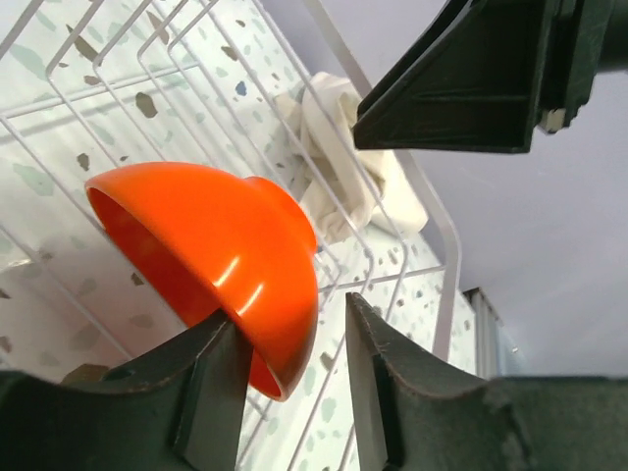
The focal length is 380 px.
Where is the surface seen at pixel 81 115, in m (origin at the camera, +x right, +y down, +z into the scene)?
(-0.135, -0.070, 0.214)

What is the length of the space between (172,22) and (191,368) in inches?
12.34

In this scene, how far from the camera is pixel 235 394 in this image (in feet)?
0.374

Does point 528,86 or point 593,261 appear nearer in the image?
point 528,86

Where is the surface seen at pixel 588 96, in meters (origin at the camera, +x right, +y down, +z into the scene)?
(0.115, -0.061, 0.162)

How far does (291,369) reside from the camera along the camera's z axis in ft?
0.416

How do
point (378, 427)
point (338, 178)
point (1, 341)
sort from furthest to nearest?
1. point (338, 178)
2. point (1, 341)
3. point (378, 427)

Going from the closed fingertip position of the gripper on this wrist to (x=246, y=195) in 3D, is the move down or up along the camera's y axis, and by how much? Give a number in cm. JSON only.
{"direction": "up", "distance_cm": 3.9}

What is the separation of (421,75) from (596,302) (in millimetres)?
607

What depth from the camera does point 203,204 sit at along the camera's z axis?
0.115 meters

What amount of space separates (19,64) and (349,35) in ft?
1.251

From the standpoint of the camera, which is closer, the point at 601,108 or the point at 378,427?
the point at 378,427

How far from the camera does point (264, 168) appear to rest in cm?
32.6

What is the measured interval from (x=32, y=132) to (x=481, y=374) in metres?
0.567

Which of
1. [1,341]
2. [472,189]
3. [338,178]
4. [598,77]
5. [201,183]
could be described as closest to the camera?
[201,183]

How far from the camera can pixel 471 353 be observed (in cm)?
54.1

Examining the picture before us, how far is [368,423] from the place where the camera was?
9.0cm

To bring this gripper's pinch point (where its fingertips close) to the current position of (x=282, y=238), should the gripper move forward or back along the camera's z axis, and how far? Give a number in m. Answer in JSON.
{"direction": "back", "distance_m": 0.021}

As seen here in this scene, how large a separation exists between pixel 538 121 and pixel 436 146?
1.85 inches

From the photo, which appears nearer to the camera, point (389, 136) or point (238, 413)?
point (238, 413)

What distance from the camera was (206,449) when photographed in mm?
85

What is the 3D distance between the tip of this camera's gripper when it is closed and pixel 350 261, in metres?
0.236

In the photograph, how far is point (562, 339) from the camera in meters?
0.663

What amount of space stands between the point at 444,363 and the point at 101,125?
22.8cm

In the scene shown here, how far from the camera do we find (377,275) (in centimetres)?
41.3

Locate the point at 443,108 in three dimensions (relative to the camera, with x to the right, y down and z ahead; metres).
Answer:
(0.057, -0.061, 0.177)

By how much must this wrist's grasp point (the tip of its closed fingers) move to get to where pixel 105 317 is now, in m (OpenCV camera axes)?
(-0.097, 0.014, 0.038)
